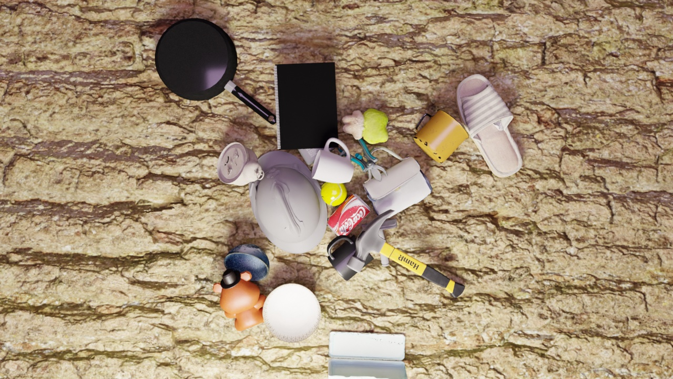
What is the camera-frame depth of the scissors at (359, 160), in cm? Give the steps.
Edges: (358, 139), (385, 175)
Real size across the line of sight ≈ 11.1 cm
Apparent size = √((385 - 358)² + (175 - 139)²) = 45 px
Focal length ≈ 480 px
Distance from the camera = focal length · real size / apparent size = 480 · 11.1 / 45 = 118.4 cm
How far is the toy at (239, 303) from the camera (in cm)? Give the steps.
Edges: (224, 271), (258, 324)
Real size across the line of sight ≈ 15.5 cm
Apparent size = √((258 - 224)² + (324 - 271)²) = 63 px
Distance from the camera = focal length · real size / apparent size = 480 · 15.5 / 63 = 118.1 cm
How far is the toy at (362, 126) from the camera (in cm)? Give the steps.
Edges: (341, 120), (388, 120)
Real size across the line of sight ≈ 11.6 cm
Apparent size = 388 - 341 = 47 px
Distance from the camera = focal length · real size / apparent size = 480 · 11.6 / 47 = 118.5 cm
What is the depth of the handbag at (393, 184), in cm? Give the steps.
Edges: (375, 147), (408, 207)
Real size across the line of sight ≈ 17.1 cm
Apparent size = √((408 - 375)² + (207 - 147)²) = 68 px
Distance from the camera = focal length · real size / apparent size = 480 · 17.1 / 68 = 120.7 cm
